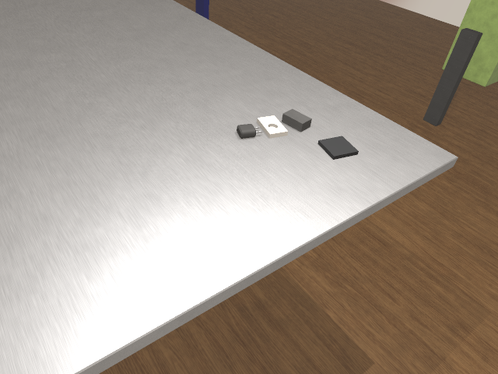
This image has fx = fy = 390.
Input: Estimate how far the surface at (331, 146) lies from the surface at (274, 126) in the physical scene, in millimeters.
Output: 144 millimeters.
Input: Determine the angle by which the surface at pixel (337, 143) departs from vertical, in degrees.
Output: 90°.
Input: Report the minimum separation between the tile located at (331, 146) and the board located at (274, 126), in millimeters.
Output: 72 millimeters.
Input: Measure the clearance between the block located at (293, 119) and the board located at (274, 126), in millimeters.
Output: 14 millimeters.
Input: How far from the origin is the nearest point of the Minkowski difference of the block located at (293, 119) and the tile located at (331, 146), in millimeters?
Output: 55 millimeters.
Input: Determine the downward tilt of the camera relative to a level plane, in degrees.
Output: 40°.
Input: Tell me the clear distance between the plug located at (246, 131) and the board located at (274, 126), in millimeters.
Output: 10 millimeters.
